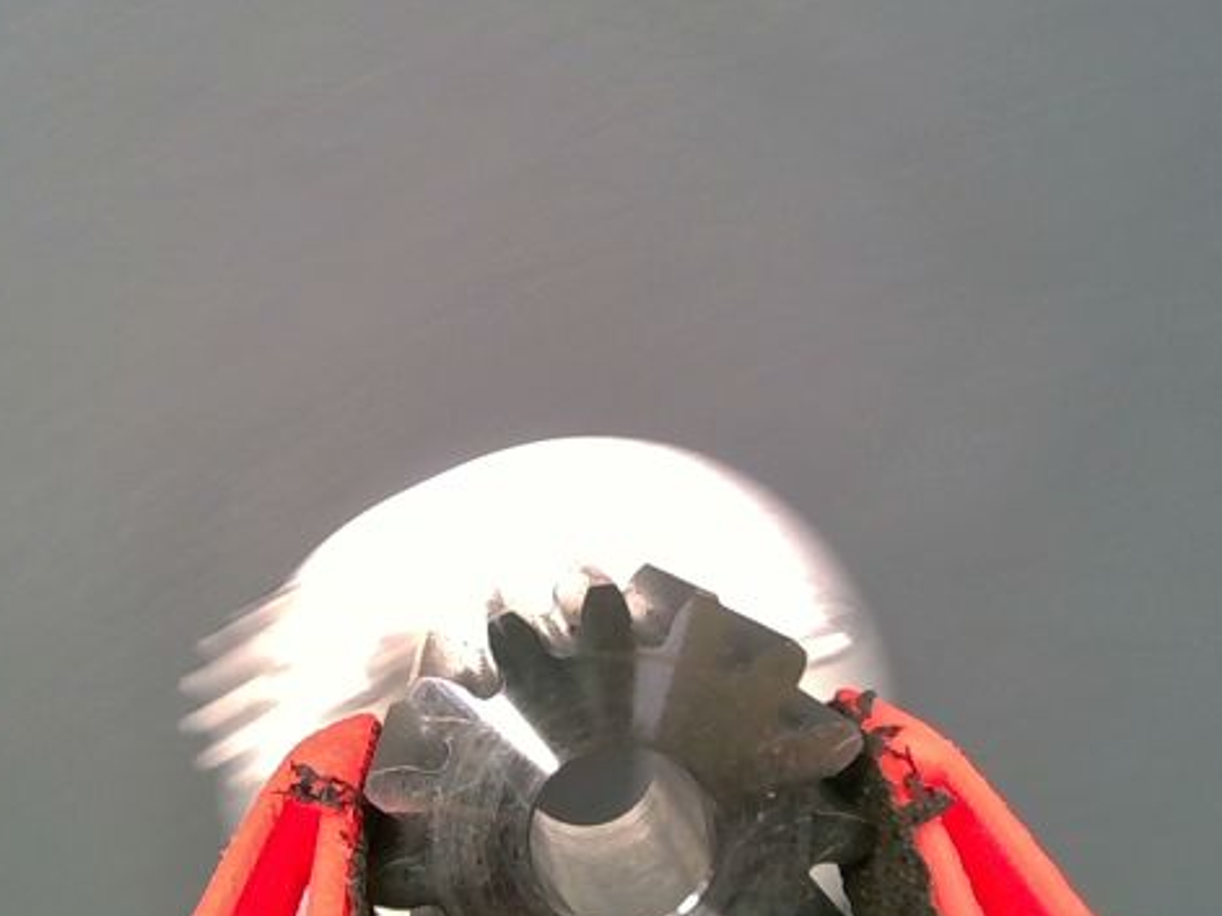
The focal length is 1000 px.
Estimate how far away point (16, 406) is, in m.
0.207
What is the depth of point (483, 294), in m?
0.224
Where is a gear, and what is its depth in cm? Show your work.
Pixel: (639, 826)
Edges: (374, 843), (853, 815)
Span in the image = √((853 − 374)² + (843 − 815)²) = 480 px
Physical span ≈ 4.0 cm
Depth = focal length × physical span / span in the image = 1000 × 4.0 / 480 = 8.3 cm
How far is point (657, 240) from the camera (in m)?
0.227
